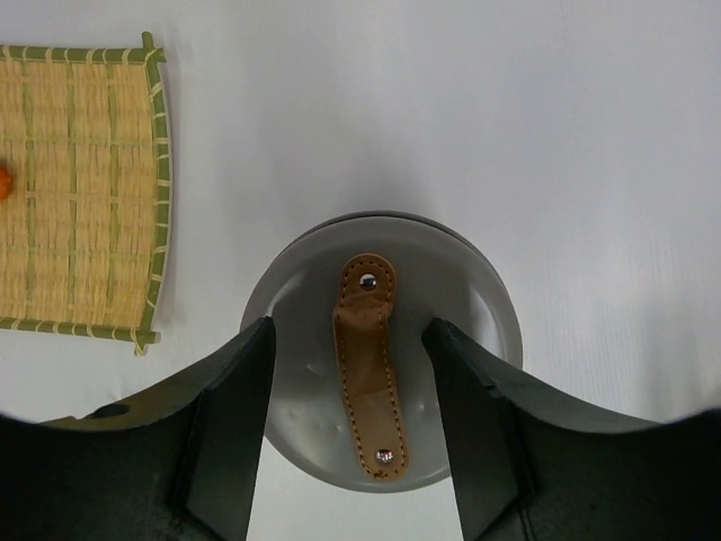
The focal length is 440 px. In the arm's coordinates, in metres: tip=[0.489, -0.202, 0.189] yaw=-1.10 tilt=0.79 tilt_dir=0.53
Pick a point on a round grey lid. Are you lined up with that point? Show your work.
Round grey lid: pixel (448, 282)
Going straight down, the gripper lands at: (356, 331)
Error right in the image ≈ 0.031 m
Error up in the image ≈ 0.017 m
Image right, in the arm's axes = (cos(yaw), sin(yaw)) = (cos(-1.10), sin(-1.10)) = (0.454, -0.891)
Image up, in the arm's axes = (-sin(yaw), cos(yaw)) = (0.891, 0.454)
Move = error right × image right + error up × image up = 0.031 × (0.454, -0.891) + 0.017 × (0.891, 0.454) = (0.029, -0.020) m
New position = tip + move = (0.489, -0.202) + (0.029, -0.020) = (0.518, -0.222) m
Distance to move = √(0.029² + (-0.020)²) = 0.035 m
Lined up (within 0.02 m)? 0.035 ≥ 0.02, so no
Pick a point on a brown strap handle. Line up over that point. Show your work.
Brown strap handle: pixel (366, 293)
Going straight down, the gripper lands at: (356, 331)
Error right in the image ≈ 0.003 m
Error up in the image ≈ 0.013 m
Image right, in the arm's axes = (cos(yaw), sin(yaw)) = (cos(-1.10), sin(-1.10)) = (0.454, -0.891)
Image up, in the arm's axes = (-sin(yaw), cos(yaw)) = (0.891, 0.454)
Move = error right × image right + error up × image up = 0.003 × (0.454, -0.891) + 0.013 × (0.891, 0.454) = (0.013, 0.003) m
New position = tip + move = (0.489, -0.202) + (0.013, 0.003) = (0.502, -0.199) m
Distance to move = √(0.013² + 0.003²) = 0.013 m
Lined up to begin with (within 0.02 m)? 0.013 < 0.02, so yes
